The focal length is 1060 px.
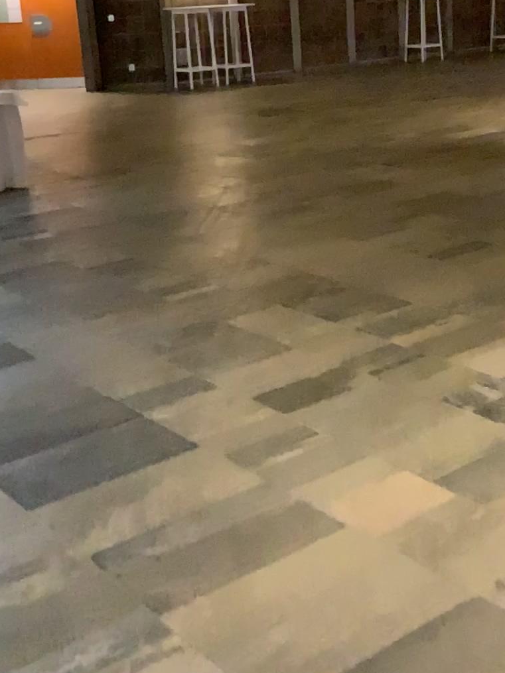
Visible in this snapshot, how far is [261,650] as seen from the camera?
7.97ft

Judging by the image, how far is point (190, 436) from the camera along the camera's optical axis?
354 cm

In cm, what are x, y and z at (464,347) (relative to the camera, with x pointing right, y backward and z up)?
(83, -415, -4)

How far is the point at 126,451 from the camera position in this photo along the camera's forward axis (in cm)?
346

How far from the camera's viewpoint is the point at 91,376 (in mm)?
4107

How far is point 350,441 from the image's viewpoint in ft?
11.2

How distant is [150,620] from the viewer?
257 cm

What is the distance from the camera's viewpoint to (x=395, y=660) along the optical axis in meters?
2.35

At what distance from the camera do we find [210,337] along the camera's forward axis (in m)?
4.45

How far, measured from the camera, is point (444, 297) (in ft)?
15.5
